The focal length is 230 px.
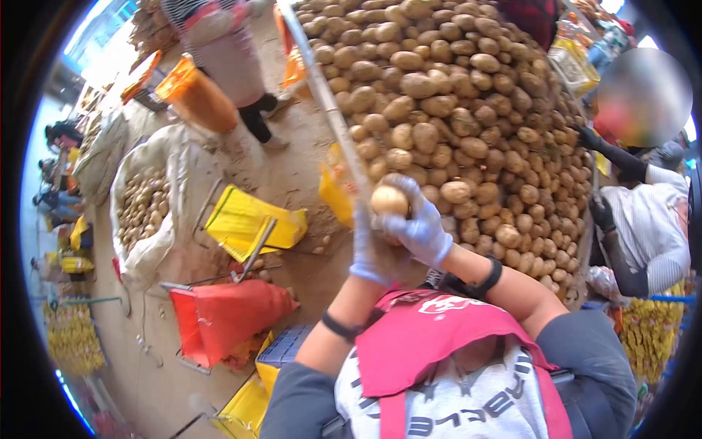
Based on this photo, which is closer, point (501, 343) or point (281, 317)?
point (501, 343)

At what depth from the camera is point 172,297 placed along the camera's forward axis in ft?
2.028

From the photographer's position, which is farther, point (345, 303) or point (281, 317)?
point (281, 317)

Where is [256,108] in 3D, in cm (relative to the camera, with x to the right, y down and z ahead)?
(-70.8, -72.9, 122.0)

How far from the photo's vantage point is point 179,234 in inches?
32.68

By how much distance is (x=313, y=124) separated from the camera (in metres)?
1.445

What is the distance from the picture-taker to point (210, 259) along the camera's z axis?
3.531 ft

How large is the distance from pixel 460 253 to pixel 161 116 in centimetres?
273.8

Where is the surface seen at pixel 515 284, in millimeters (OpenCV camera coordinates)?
(222, 96, 265)

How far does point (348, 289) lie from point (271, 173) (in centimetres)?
133.1

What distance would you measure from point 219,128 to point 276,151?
592 mm

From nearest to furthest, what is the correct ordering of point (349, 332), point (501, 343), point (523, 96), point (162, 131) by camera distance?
point (501, 343) → point (349, 332) → point (523, 96) → point (162, 131)

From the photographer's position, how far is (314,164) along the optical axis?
1445mm

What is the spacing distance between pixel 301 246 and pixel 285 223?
1.198 feet

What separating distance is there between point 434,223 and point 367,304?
5.87 inches

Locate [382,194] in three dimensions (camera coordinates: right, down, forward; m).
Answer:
(0.024, -0.032, 0.296)

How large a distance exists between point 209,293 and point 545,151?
1274mm

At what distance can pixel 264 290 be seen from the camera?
1.082m

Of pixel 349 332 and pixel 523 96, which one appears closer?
pixel 349 332

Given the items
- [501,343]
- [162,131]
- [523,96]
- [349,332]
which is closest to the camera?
[501,343]

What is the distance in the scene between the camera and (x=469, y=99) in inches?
18.33

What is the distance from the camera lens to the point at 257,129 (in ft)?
4.154

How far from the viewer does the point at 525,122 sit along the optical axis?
0.460 m
